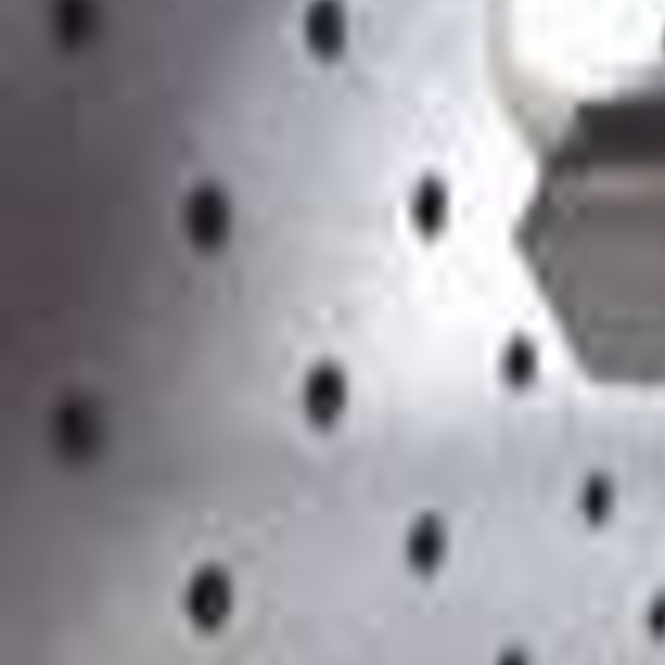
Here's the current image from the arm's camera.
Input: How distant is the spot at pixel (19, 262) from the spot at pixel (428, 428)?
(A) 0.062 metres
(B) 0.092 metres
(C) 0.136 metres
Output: A
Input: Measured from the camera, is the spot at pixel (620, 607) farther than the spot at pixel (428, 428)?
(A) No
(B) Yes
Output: B
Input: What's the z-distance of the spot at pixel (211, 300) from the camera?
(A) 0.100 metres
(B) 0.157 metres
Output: B
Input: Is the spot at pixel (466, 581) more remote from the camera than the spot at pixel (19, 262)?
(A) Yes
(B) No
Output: A
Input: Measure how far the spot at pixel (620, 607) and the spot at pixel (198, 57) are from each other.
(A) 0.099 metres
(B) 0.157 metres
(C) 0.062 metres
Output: A
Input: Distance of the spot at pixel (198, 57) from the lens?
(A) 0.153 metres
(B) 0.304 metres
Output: A
